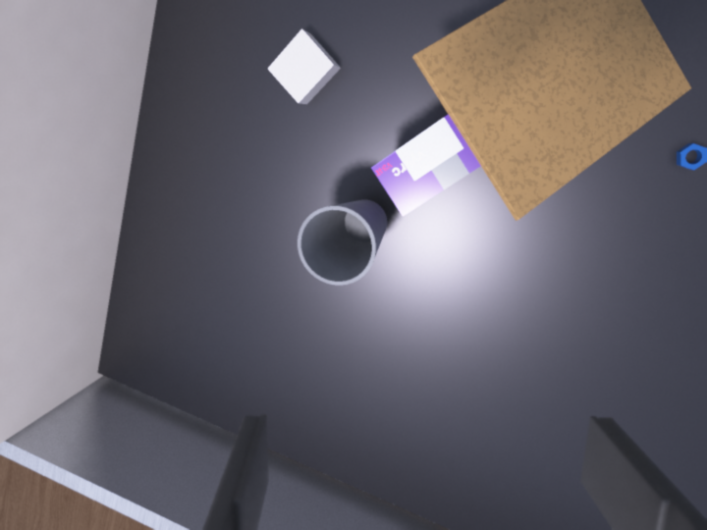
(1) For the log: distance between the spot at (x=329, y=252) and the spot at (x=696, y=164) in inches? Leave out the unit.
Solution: 12.7
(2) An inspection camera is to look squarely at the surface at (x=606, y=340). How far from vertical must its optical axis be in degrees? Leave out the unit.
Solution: 0
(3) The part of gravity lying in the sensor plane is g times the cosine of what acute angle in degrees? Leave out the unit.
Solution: 70
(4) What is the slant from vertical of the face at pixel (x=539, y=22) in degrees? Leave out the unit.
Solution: 55
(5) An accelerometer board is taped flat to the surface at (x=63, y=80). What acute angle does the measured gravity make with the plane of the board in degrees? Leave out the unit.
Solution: 0
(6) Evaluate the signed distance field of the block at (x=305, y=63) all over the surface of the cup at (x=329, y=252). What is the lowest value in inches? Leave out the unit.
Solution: 4.1
